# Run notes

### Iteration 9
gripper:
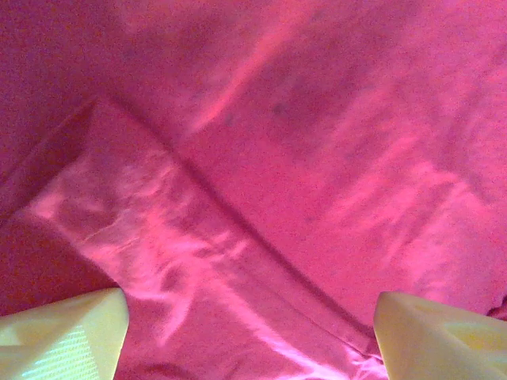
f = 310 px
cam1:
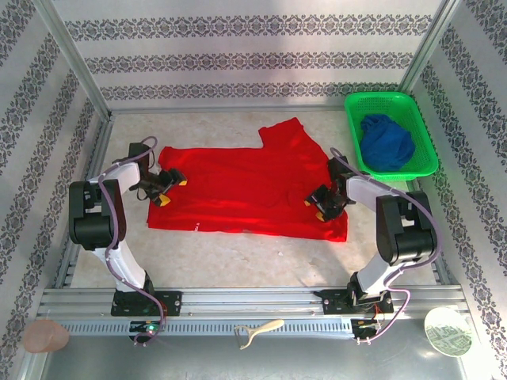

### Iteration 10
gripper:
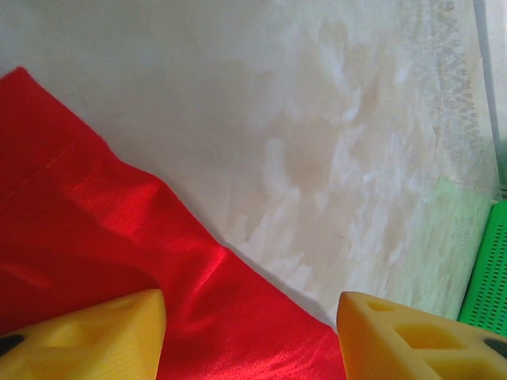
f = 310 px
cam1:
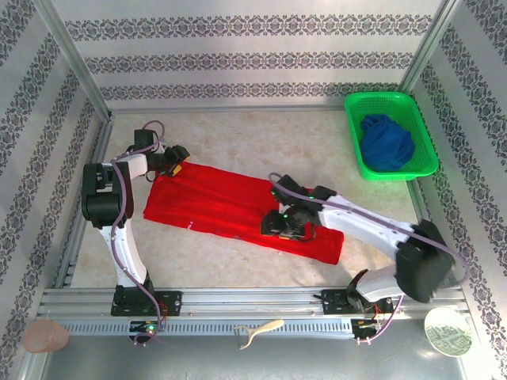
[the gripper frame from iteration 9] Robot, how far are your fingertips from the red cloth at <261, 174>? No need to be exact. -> 41 millimetres, roughly.
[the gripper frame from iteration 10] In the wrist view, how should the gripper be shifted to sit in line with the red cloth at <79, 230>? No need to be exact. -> 42 millimetres to the left and 31 millimetres up, then it's aligned.
